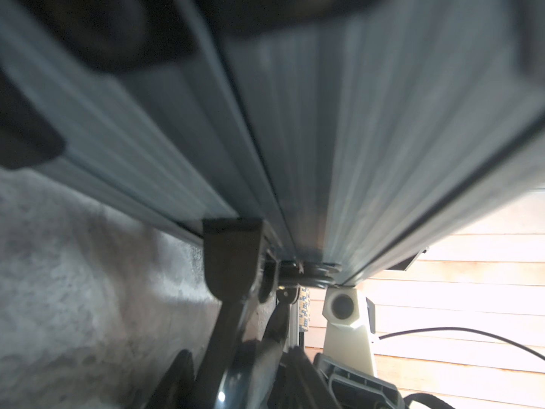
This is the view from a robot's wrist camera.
Query: Which one is more distant from the lens: the point at (339, 364) or the point at (391, 373)?
Result: the point at (391, 373)
Query: Quick one: the point at (150, 405) or the point at (522, 300), which is farther out from the camera?
Result: the point at (522, 300)
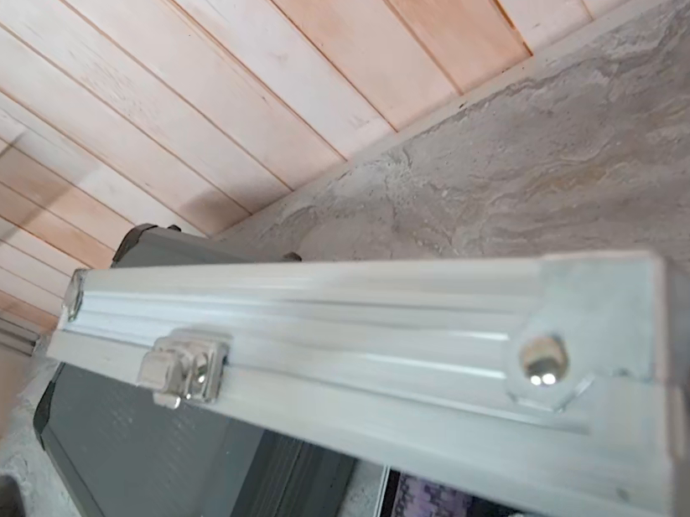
Query: Which one is more distant from the lens: the point at (517, 1) or the point at (26, 237)?
Result: the point at (26, 237)
Query: Quick one: the point at (102, 75) or the point at (649, 102), which is farther out from the camera?
Result: the point at (102, 75)
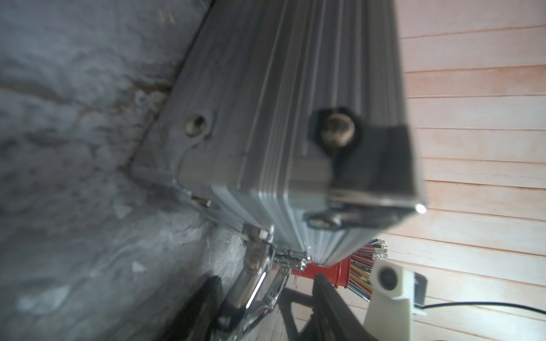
Query: Which one is more distant from the lens: the point at (84, 45) or the point at (455, 165)?
Result: the point at (455, 165)
Query: Quick one: the point at (192, 272) or the point at (440, 148), which is farther out from the camera?
Result: the point at (440, 148)
